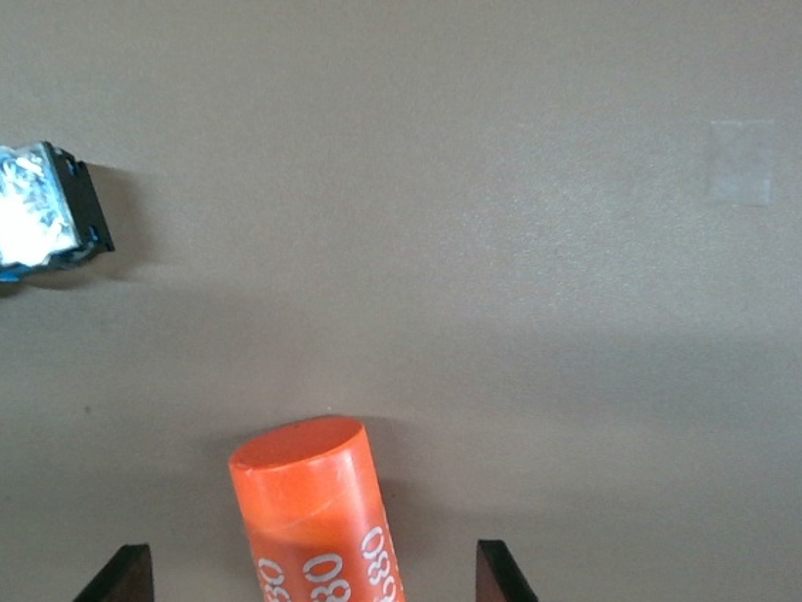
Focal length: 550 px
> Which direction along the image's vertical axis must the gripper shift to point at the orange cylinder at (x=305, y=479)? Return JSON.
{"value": "up"}
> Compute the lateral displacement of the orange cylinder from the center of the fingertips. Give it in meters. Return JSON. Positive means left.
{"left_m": 0.004}
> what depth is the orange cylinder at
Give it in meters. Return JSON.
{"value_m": 0.164}
